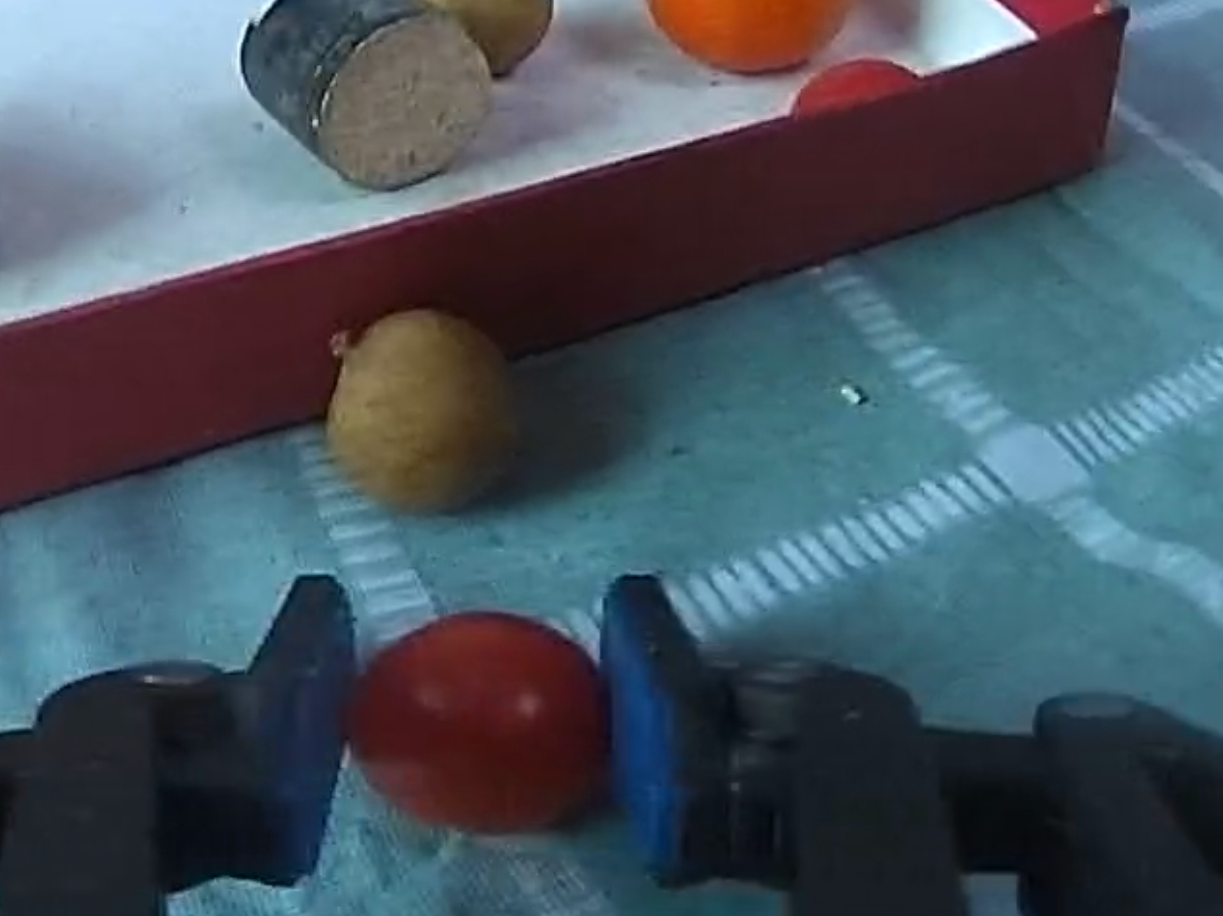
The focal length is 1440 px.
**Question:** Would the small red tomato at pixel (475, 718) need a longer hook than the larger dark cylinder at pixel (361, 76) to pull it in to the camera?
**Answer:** no

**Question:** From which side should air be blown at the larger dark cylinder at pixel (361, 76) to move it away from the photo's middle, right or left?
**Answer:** right

